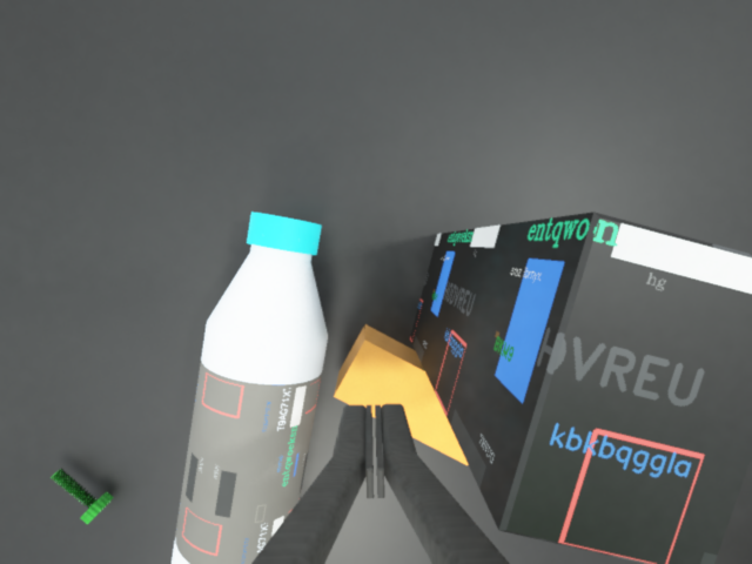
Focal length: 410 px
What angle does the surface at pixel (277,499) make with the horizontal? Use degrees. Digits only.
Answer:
44
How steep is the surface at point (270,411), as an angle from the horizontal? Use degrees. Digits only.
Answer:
24
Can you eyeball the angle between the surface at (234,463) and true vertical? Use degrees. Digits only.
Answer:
90
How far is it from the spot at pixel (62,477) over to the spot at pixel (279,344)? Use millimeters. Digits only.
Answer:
147
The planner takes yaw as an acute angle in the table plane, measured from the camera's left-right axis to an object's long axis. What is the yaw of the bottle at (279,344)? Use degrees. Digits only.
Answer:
80
